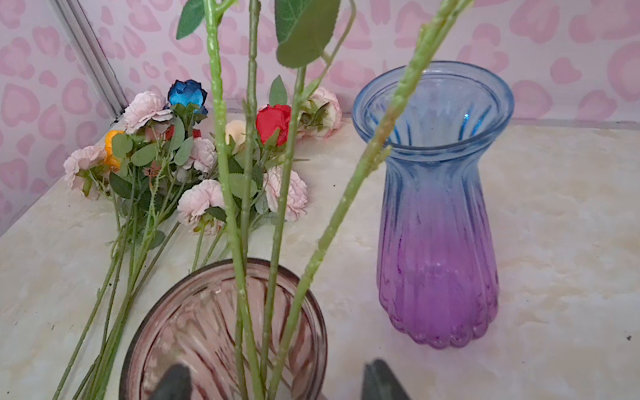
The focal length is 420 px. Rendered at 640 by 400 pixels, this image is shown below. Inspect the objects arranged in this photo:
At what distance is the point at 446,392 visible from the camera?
380 millimetres

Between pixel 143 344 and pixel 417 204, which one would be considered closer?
pixel 143 344

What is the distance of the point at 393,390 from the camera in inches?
3.41

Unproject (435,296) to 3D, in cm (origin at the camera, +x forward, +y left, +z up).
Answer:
(35.3, -8.8, -6.9)

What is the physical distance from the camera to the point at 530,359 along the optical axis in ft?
1.273

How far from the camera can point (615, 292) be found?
41.4cm

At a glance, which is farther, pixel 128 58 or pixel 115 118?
pixel 115 118

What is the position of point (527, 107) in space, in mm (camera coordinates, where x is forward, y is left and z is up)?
(603, -283, 124)

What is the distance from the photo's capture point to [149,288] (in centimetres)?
50.4

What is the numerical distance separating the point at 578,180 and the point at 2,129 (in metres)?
0.872

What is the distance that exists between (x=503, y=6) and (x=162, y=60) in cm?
58.8

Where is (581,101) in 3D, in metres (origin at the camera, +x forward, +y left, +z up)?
(0.576, -0.338, 0.125)

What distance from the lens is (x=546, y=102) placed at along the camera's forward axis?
0.592 m

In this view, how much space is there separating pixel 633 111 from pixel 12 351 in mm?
808

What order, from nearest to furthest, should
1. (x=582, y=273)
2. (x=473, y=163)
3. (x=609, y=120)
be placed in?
(x=473, y=163)
(x=582, y=273)
(x=609, y=120)

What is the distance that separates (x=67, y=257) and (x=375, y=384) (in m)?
0.601

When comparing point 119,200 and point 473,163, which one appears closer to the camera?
point 473,163

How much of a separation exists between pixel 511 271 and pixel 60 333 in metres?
0.499

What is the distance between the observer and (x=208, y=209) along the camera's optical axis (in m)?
0.511

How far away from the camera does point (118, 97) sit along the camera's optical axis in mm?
857

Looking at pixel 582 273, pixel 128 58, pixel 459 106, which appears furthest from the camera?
pixel 128 58

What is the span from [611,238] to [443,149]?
0.298 metres

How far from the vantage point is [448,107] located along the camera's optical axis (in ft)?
1.023
